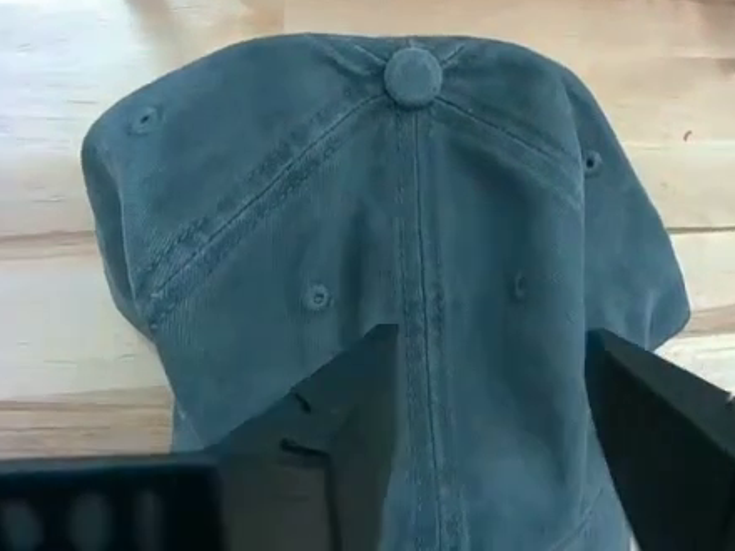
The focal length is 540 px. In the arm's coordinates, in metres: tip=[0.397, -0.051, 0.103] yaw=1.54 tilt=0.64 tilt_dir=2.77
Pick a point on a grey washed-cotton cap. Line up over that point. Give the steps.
Grey washed-cotton cap: pixel (410, 267)
Spot straight below the gripper: (440, 364)
Error right in the picture ≈ -0.010 m
Error up in the picture ≈ 0.029 m
Picture right, in the arm's axes = (cos(yaw), sin(yaw)) = (cos(1.54), sin(1.54)) = (0.031, 1.000)
Picture up, in the arm's axes = (-sin(yaw), cos(yaw)) = (-1.000, 0.031)
Move = error right · picture right + error up · picture up = -0.010 · (0.031, 1.000) + 0.029 · (-1.000, 0.031) = (-0.029, -0.009) m
Target = tip + move = (0.397, -0.051) + (-0.029, -0.009) = (0.368, -0.060) m
Distance to move = √((-0.029)² + (-0.009)²) = 0.030 m
Lined up already (within 0.02 m)? 0.030 ≥ 0.02, so no
